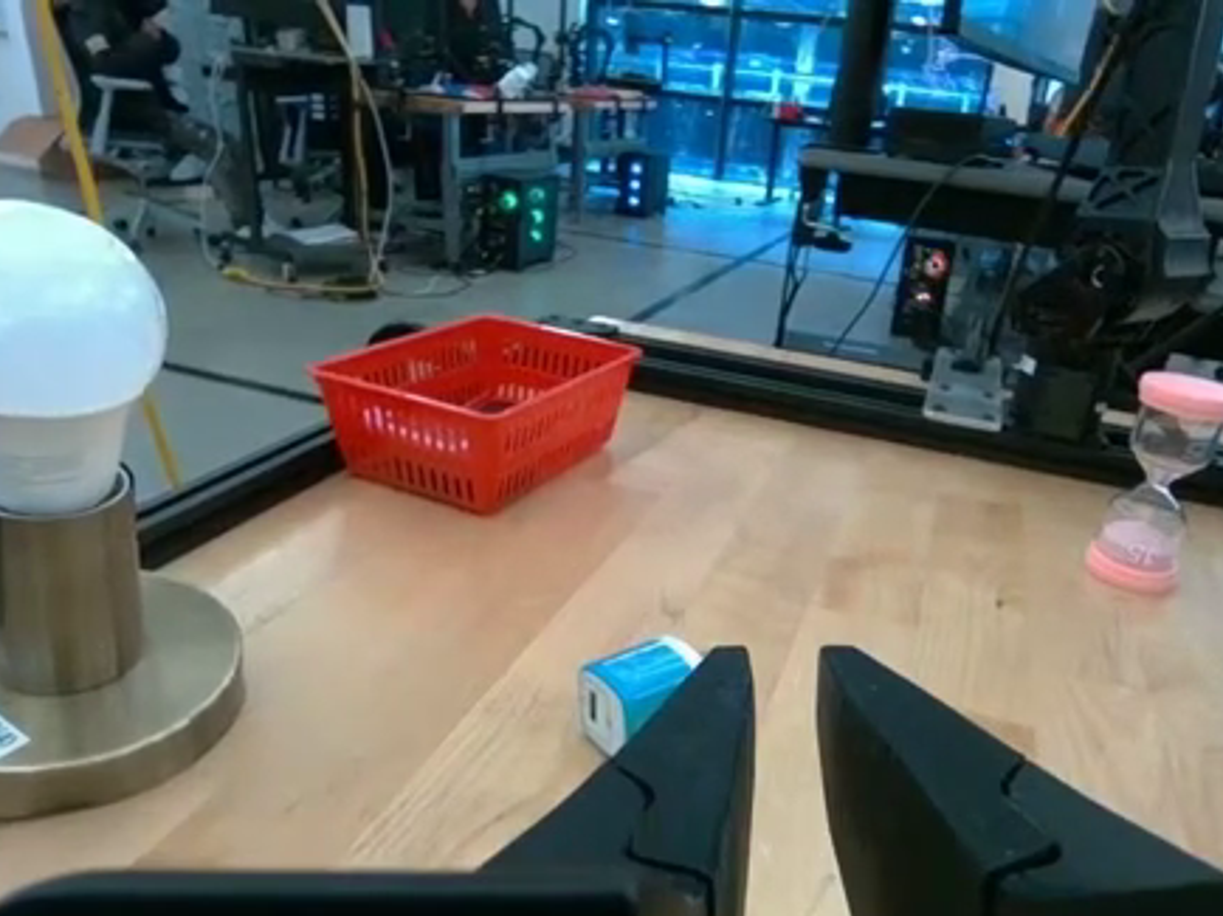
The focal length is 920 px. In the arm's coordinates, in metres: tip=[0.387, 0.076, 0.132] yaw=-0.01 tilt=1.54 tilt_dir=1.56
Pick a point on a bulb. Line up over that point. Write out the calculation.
Bulb: at (18, 297)
Spot straight below the gripper: below the picture
Error right in the picture: about -0.167 m
Error up in the picture: about 0.115 m
Picture right, in the arm's axes = (cos(yaw), sin(yaw)) = (cos(-0.01), sin(-0.01)) = (1.000, -0.010)
Picture up, in the arm's axes = (-sin(yaw), cos(yaw)) = (0.010, 1.000)
Move = error right * picture right + error up * picture up = -0.167 * (1.000, -0.010) + 0.115 * (0.010, 1.000) = (-0.166, 0.117) m
New position = tip + move = (0.387, 0.076) + (-0.166, 0.117) = (0.221, 0.193) m
Length of the move = sqrt((-0.166)^2 + 0.117^2) = 0.203 m
Lined up before moving (within 0.02 m)? 0.203 >= 0.02, so no
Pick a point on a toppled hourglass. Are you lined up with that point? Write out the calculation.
Toppled hourglass: at (1187, 404)
Spot straight below the gripper: below the picture
Error right in the picture: about 0.213 m
Error up in the picture: about 0.299 m
Picture right, in the arm's axes = (cos(yaw), sin(yaw)) = (cos(-0.01), sin(-0.01)) = (1.000, -0.010)
Picture up, in the arm's axes = (-sin(yaw), cos(yaw)) = (0.010, 1.000)
Move = error right * picture right + error up * picture up = 0.213 * (1.000, -0.010) + 0.299 * (0.010, 1.000) = (0.216, 0.297) m
New position = tip + move = (0.387, 0.076) + (0.216, 0.297) = (0.603, 0.373) m
Length of the move = sqrt(0.216^2 + 0.297^2) = 0.367 m
Lined up (within 0.02 m)? 0.367 >= 0.02, so no
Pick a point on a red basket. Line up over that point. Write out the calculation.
Red basket: at (463, 446)
Spot straight below the gripper: below the picture
Error right in the picture: about -0.109 m
Error up in the picture: about 0.308 m
Picture right, in the arm's axes = (cos(yaw), sin(yaw)) = (cos(-0.01), sin(-0.01)) = (1.000, -0.010)
Picture up, in the arm's axes = (-sin(yaw), cos(yaw)) = (0.010, 1.000)
Move = error right * picture right + error up * picture up = -0.109 * (1.000, -0.010) + 0.308 * (0.010, 1.000) = (-0.106, 0.309) m
New position = tip + move = (0.387, 0.076) + (-0.106, 0.309) = (0.281, 0.385) m
Length of the move = sqrt((-0.106)^2 + 0.309^2) = 0.327 m
Lined up before moving (within 0.02 m)? 0.327 >= 0.02, so no
